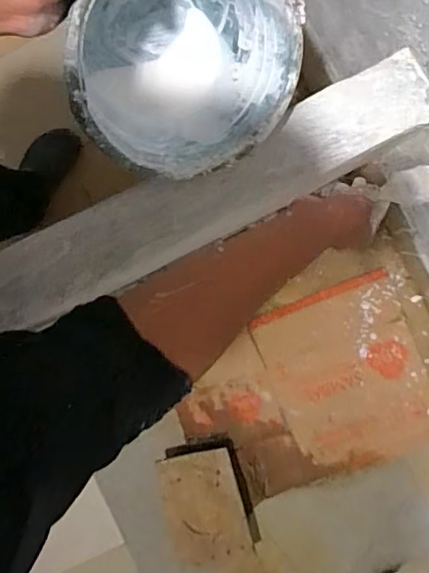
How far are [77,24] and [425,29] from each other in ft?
1.245

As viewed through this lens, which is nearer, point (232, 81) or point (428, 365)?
point (232, 81)

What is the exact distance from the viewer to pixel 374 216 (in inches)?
26.10

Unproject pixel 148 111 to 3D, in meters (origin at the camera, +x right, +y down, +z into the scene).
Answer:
(-0.082, -0.218, 0.670)

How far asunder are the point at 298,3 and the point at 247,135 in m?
0.150

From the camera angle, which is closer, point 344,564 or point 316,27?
point 316,27

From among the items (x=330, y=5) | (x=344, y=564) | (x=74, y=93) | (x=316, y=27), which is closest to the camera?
(x=74, y=93)

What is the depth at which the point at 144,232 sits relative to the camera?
719mm

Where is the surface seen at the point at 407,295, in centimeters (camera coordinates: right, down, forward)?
(43.3, 1.4, 129.2)

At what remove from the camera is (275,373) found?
1371mm

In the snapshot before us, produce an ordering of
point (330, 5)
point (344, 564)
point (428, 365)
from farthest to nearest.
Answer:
point (344, 564)
point (428, 365)
point (330, 5)

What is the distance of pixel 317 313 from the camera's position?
1334 millimetres

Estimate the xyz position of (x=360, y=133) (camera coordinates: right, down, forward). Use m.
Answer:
(0.181, -0.190, 0.675)

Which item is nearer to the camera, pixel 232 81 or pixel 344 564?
pixel 232 81

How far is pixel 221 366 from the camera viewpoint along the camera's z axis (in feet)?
4.597

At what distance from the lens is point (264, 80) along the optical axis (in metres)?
0.621

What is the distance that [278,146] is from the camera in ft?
2.248

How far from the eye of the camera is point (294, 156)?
2.250ft

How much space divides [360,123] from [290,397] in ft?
2.727

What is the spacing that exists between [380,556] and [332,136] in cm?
115.4

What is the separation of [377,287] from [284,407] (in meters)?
0.356

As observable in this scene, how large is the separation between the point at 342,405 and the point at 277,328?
22.8 cm

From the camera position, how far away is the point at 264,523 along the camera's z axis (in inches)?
59.25
